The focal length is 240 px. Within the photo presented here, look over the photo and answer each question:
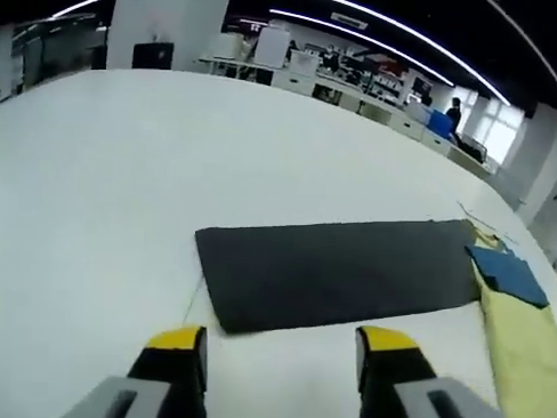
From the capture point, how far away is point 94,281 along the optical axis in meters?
0.128

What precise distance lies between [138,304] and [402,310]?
0.209 m

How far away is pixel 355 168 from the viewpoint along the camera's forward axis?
0.403 m

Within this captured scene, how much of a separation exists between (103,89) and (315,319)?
84.2 cm

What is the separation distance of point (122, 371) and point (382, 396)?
0.132m

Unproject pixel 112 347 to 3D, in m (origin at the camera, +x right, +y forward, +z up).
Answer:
(-0.100, 0.099, -0.080)

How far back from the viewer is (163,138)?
0.322 metres

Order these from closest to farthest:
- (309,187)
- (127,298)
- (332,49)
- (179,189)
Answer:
(127,298) < (179,189) < (309,187) < (332,49)

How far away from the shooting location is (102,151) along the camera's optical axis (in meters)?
0.260

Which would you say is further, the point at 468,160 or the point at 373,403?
the point at 468,160

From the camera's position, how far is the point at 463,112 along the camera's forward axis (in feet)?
15.519

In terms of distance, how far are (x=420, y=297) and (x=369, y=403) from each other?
0.564 ft

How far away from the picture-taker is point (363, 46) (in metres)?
5.096

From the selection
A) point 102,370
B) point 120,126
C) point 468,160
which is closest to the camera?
point 102,370

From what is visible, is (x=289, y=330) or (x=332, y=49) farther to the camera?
(x=332, y=49)

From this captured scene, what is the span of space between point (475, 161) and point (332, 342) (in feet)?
10.023

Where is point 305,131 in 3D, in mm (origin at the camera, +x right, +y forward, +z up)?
(57, 496, 165)

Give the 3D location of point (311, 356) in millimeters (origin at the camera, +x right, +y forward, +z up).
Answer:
(21, 132, -94)

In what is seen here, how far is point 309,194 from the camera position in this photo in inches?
11.41

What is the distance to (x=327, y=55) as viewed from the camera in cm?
479.0

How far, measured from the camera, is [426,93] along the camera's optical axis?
4.114m

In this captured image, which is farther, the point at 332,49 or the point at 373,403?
the point at 332,49

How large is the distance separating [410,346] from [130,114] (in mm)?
527
